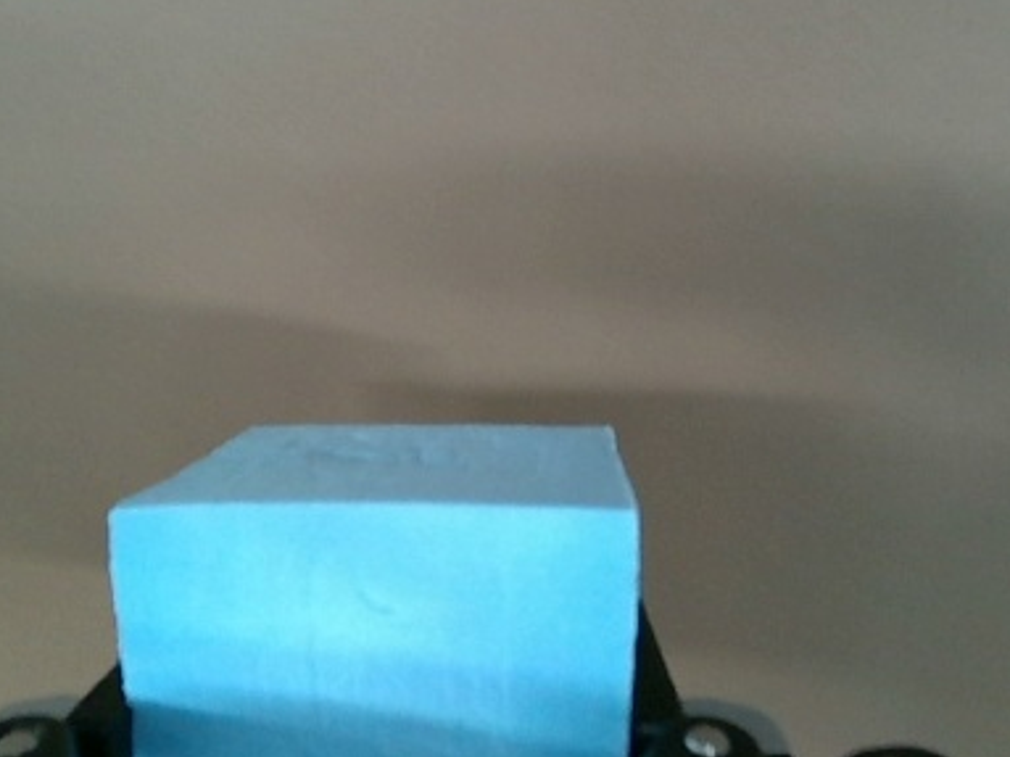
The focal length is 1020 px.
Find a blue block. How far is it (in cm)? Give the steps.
Position in the image: (378, 623)
Edge pixels: (122, 663), (631, 663)
Apparent span = 631 - 122 = 509 px
True span ≈ 5.9 cm
Distance = focal length × true span / apparent span = 1020 × 5.9 / 509 = 11.8 cm
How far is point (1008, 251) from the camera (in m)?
0.216
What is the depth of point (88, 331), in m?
0.229
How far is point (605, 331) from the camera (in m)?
0.224
